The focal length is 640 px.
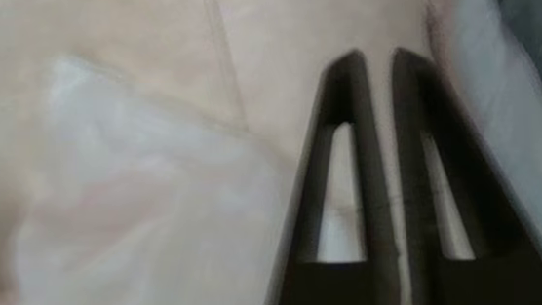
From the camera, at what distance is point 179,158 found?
19.37 inches

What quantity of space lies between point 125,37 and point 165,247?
0.194m

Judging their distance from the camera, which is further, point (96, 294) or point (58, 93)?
point (58, 93)

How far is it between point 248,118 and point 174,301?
0.552 feet

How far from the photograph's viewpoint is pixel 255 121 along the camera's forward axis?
0.534 m

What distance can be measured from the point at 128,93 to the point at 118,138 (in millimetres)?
37

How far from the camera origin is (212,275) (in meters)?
0.446

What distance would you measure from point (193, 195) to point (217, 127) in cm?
6.6

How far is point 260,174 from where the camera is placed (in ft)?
1.570

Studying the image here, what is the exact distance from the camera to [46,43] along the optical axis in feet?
1.800

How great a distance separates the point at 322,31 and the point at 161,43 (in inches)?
5.30

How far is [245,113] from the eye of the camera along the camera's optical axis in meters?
0.534

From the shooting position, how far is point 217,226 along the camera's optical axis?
0.459 metres

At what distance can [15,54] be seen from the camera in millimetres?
552

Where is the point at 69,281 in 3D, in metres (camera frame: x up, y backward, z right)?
(-0.081, -0.432, -0.128)

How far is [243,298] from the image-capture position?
45.4 cm

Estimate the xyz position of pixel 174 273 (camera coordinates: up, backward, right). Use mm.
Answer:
(-78, -437, -63)

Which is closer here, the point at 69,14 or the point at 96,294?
the point at 96,294

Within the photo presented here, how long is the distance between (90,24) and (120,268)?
0.217 metres

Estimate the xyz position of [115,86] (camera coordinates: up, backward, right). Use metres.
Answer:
(0.053, -0.515, -0.121)
